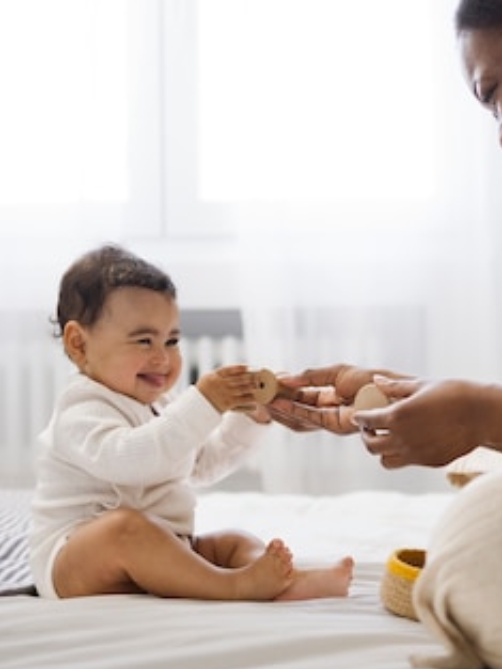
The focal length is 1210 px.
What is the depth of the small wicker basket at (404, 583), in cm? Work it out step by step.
Opposite edges: (407, 548), (396, 617)
Physical size ≈ 6.8 cm
Apparent size = √((407 - 396)² + (617 - 548)²) = 70 px
Distance = focal length × physical size / apparent size = 1210 × 6.8 / 70 = 117.5 cm
